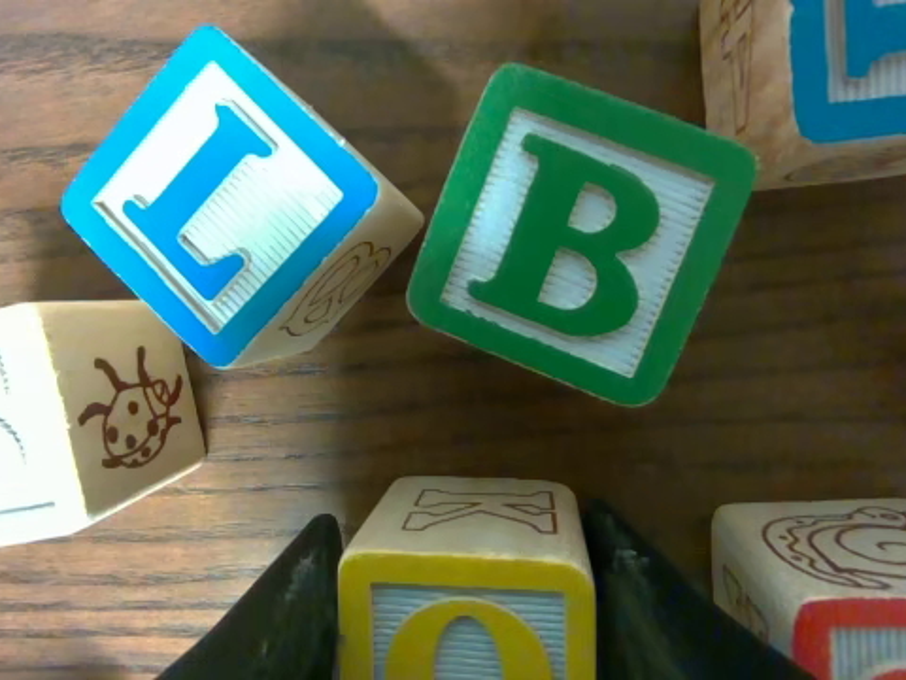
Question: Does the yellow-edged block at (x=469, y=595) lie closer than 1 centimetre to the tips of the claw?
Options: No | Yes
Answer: No

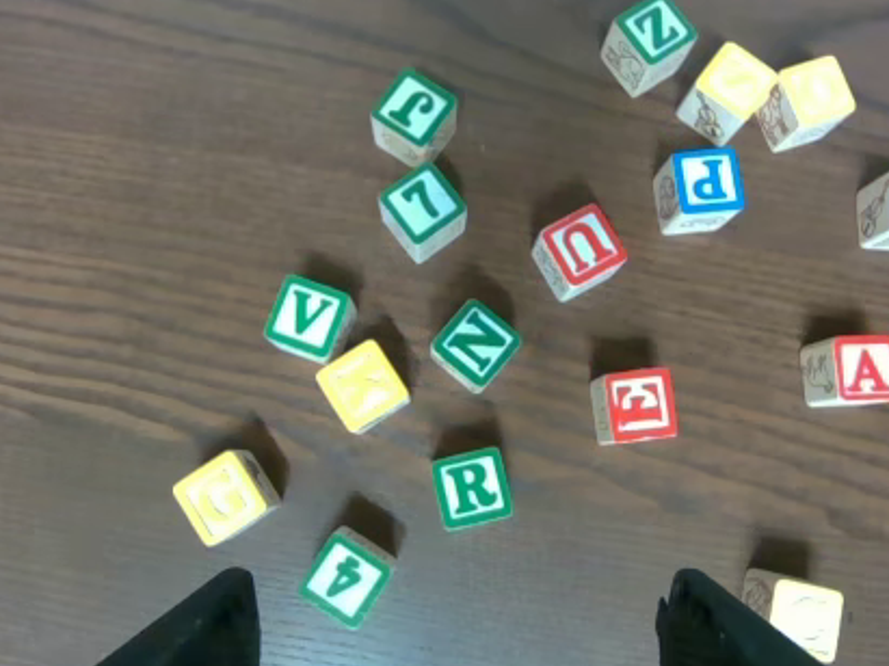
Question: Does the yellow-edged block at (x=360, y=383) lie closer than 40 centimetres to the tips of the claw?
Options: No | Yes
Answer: Yes

